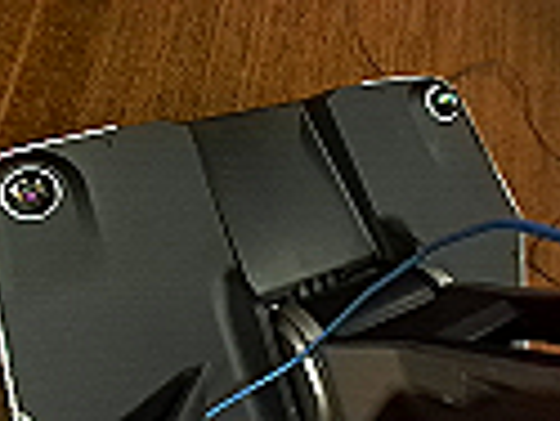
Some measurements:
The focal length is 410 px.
Locate a round fitting and estimate the distance from the camera (cm).
33,194, 39.5 cm

